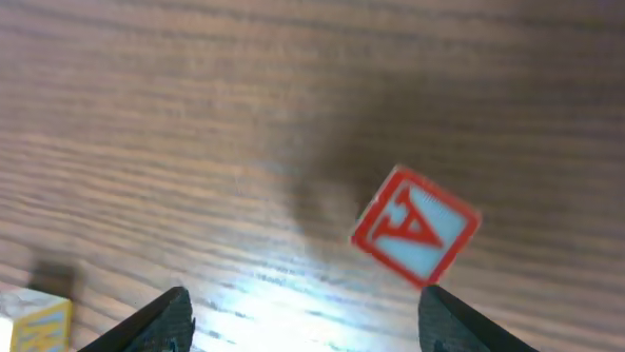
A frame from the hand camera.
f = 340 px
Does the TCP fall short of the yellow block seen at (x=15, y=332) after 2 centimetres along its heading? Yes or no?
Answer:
Yes.
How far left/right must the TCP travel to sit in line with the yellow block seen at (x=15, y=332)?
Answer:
Left 122 millimetres.
